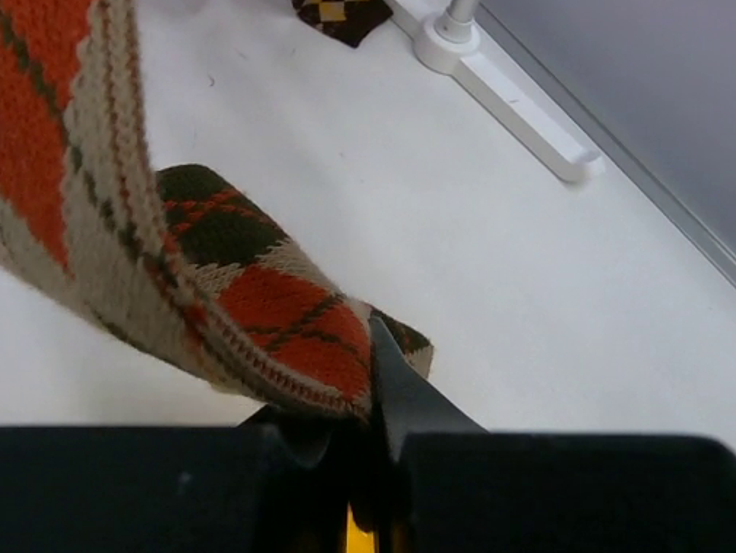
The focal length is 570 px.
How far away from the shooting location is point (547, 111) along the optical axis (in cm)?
53.7

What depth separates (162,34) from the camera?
46.1 cm

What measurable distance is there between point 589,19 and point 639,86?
0.089m

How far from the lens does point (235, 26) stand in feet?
1.597

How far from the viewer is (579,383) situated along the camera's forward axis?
39.8 centimetres

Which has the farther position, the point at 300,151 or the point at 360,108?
the point at 360,108

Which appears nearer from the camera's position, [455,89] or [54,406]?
[54,406]

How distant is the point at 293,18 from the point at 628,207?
345 millimetres

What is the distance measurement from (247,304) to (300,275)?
0.015 meters

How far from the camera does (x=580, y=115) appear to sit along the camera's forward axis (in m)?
0.577

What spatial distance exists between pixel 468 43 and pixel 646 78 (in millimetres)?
204

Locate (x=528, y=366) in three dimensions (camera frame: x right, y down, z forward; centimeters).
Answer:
(11.0, 6.2, 39.3)

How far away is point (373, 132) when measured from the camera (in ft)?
1.531

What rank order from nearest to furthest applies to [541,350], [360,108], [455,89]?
[541,350]
[360,108]
[455,89]

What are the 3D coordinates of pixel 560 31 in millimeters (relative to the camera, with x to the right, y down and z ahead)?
(214, -272, 627)

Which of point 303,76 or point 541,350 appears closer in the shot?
point 541,350

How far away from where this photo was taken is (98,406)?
310 millimetres

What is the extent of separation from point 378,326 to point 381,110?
373 mm

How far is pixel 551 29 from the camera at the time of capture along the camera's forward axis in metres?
0.633

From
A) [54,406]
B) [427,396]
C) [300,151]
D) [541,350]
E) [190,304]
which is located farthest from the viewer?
[300,151]

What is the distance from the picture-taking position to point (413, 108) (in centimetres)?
49.2

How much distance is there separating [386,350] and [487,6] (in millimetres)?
637

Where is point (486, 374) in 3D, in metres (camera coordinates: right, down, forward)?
(0.079, 0.065, 0.382)
